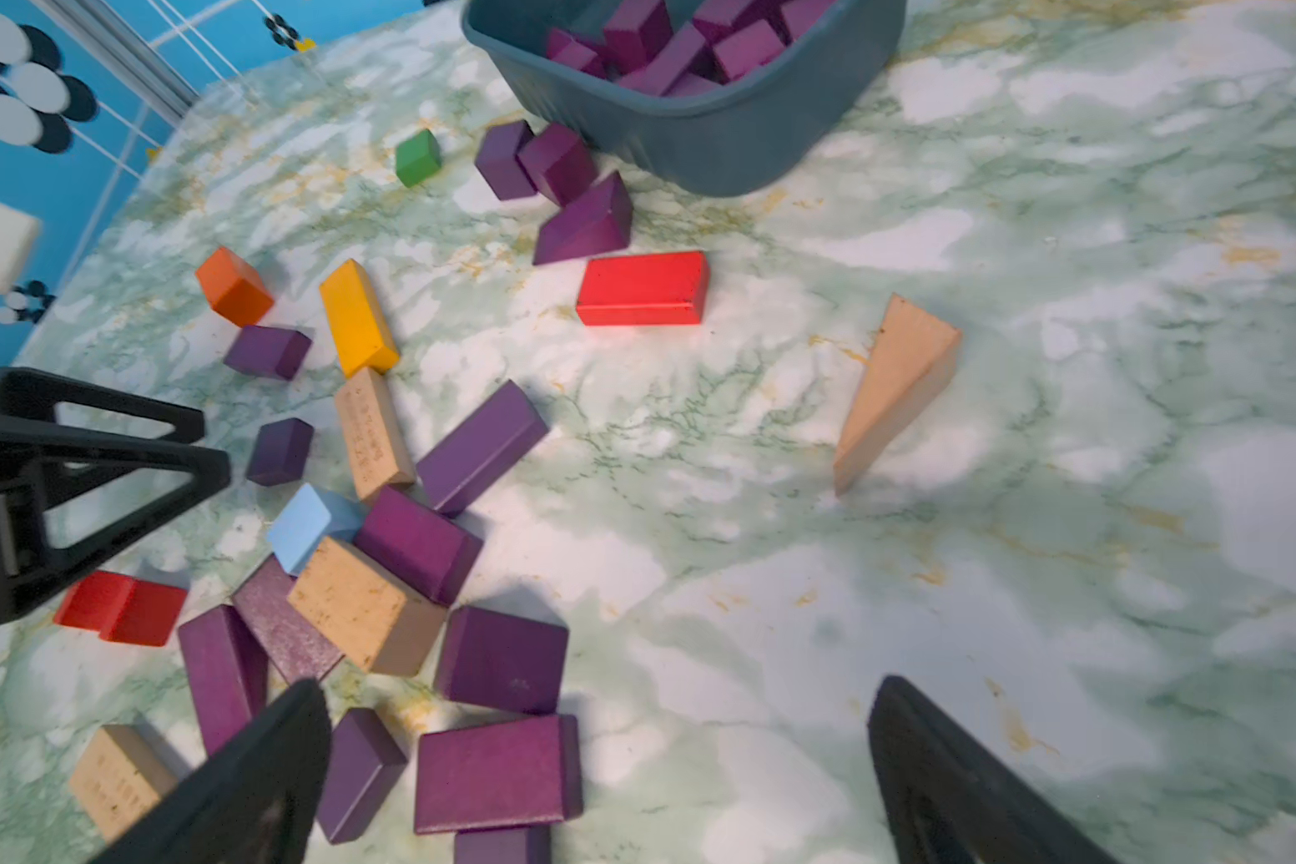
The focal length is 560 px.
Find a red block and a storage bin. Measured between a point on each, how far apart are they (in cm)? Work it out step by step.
Red block: pixel (641, 289), depth ~ 25.8 cm
Storage bin: pixel (733, 135), depth ~ 24.0 cm
Gap in the image plane ~ 6.9 cm
Depth gap = 25.8 - 24.0 = 1.8 cm
Total distance = sqrt(gap in the image plane**2 + depth gap**2) = sqrt(6.9**2 + 1.8**2) = 7.1 cm
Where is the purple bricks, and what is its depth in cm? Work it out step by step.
Pixel: (500, 659)
Opposite edges: (442, 649), (563, 674)
Size in the image = sqrt((563 - 442)**2 + (674 - 649)**2) = 124 px
Real size ~ 4.5 cm
Distance from the camera = focal length * real size / size in the image = 560 * 4.5 / 124 = 20.3 cm
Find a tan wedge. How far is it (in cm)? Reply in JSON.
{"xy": [895, 385], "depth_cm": 18.2}
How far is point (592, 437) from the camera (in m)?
0.250
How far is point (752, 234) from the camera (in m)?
0.268
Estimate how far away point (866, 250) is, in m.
0.241
